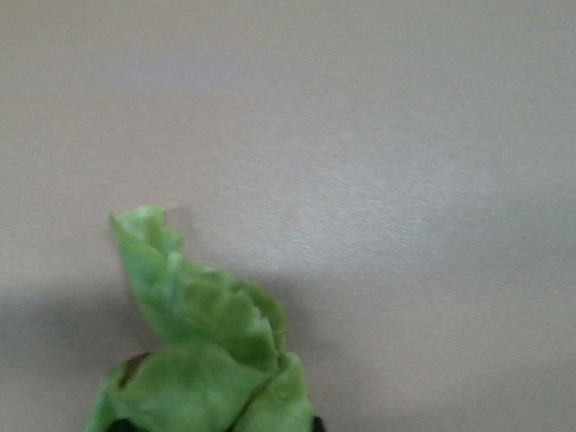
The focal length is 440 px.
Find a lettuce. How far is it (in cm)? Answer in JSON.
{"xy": [217, 405], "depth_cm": 12.4}
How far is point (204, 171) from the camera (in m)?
0.143
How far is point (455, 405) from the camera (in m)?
0.143
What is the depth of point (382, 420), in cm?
14.3
